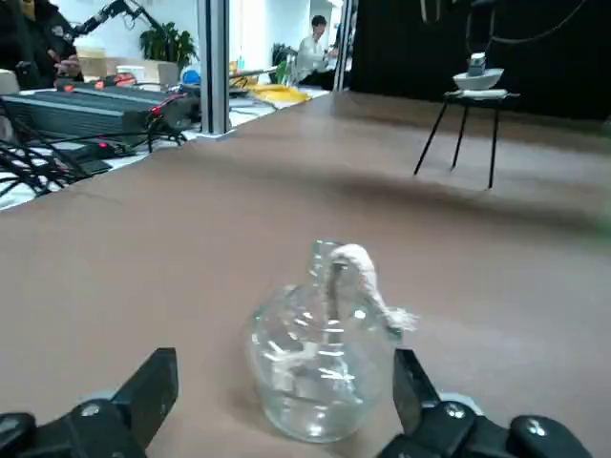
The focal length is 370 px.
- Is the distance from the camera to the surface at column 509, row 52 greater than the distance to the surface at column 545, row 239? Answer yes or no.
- Yes
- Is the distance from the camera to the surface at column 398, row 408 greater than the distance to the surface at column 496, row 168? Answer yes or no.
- No
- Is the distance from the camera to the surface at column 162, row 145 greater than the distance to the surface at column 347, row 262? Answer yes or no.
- Yes
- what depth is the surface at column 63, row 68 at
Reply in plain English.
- I'd estimate 46.9 inches.
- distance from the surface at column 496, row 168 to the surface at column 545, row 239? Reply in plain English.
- Straight line: 12.4 inches.
